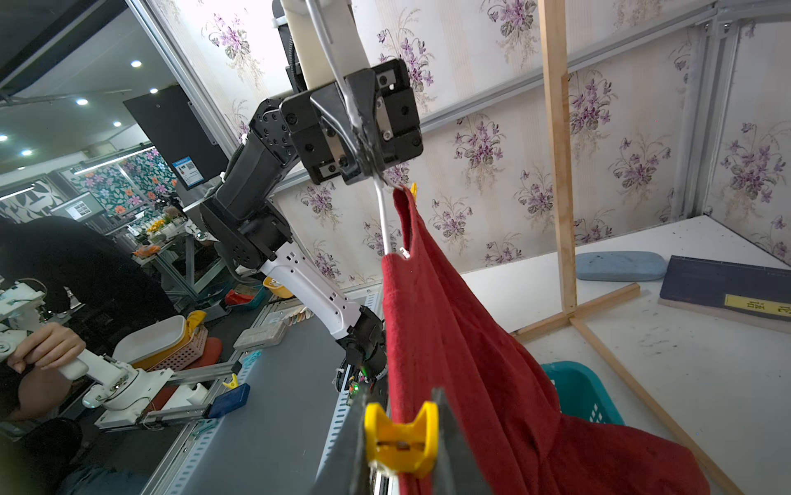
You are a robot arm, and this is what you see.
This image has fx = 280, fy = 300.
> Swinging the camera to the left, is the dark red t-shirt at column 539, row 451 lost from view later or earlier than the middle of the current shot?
earlier
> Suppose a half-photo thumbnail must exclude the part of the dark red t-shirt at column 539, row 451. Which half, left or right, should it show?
left
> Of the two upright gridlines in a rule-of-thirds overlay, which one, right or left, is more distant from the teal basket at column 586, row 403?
left
